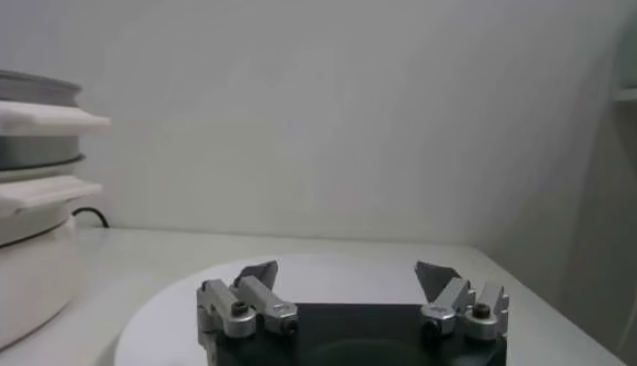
Give a pixel on the plate, and its distance along the optical axis in cm.
(159, 334), 30.1 centimetres
